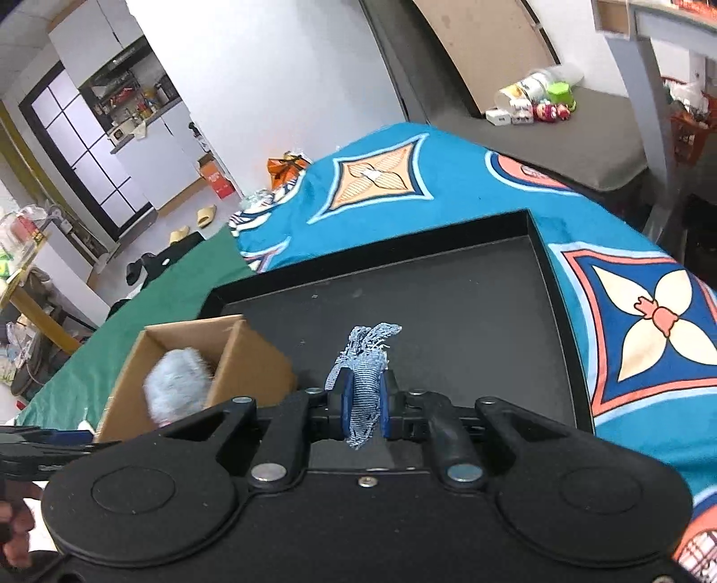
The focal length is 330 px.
Taking the grey plush toy at (x=177, y=386) as the reference, pixel (x=371, y=60) is farther away by 4 ft.
From the lens, pixel (x=278, y=137) is about 5 ft away.
In camera coordinates, pixel (x=170, y=86) has a depth of 6 ft.
From the lens, pixel (x=163, y=145) is about 7 ft away.
